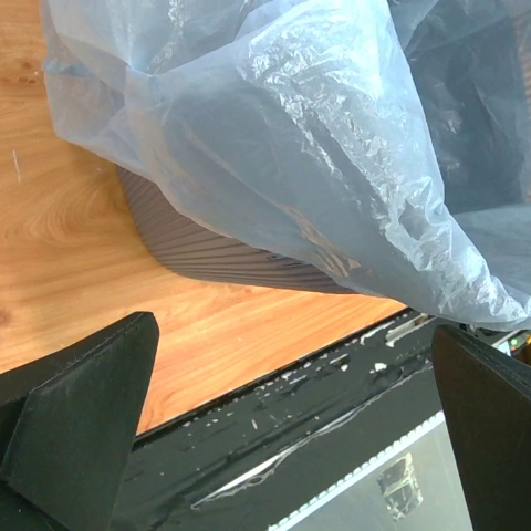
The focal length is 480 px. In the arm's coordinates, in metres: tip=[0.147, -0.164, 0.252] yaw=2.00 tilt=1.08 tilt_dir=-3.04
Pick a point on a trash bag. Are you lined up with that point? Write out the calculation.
Trash bag: at (483, 152)
Spot straight below the gripper: (129, 323)
Offset right in the image: about 0.175 m
Offset up in the image: about 0.113 m
Image right, in the arm's axes = (cos(yaw), sin(yaw)) = (cos(2.00), sin(2.00)) = (-0.416, 0.909)
Image up, in the arm's axes = (-sin(yaw), cos(yaw)) = (-0.909, -0.416)
Move = offset right * image right + offset up * image up = 0.175 * (-0.416, 0.909) + 0.113 * (-0.909, -0.416) = (-0.176, 0.112) m
Goal = tip + move = (0.147, -0.164) + (-0.176, 0.112) = (-0.029, -0.052) m
Distance to move = sqrt((-0.176)^2 + 0.112^2) = 0.209 m
Lined up (within 0.02 m)? 0.209 >= 0.02, so no
